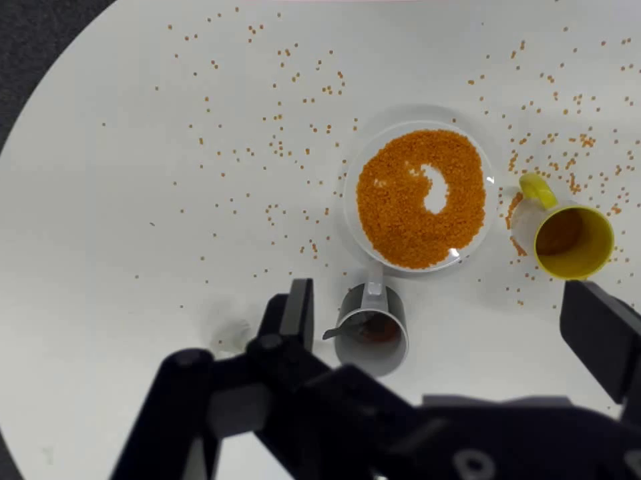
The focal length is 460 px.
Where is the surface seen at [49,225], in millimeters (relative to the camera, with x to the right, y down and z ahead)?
(-367, -20, 644)

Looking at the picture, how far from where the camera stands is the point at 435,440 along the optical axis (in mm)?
74

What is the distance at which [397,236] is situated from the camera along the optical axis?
570 millimetres

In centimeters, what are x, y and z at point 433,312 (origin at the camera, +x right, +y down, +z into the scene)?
(15.0, 9.6, 60.0)

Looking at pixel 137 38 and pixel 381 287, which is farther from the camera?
pixel 137 38

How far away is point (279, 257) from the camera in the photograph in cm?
61.1

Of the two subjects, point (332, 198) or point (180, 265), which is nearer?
point (332, 198)

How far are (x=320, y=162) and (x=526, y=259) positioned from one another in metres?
0.290

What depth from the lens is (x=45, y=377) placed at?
70.2 centimetres

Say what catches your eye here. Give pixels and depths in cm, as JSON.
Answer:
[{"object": "plate", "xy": [437, 193], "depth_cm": 55.8}, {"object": "table", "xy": [72, 267], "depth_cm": 65.4}, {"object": "black mug", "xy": [379, 360], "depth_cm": 54.6}]

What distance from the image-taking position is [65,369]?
695 millimetres

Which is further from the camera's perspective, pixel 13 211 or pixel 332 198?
pixel 13 211

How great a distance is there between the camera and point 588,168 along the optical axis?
535 millimetres

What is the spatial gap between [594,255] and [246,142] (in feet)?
1.403

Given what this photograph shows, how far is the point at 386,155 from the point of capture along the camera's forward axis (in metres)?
0.554

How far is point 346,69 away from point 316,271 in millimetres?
256

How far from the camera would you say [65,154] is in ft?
2.022

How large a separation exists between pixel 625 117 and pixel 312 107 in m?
0.372
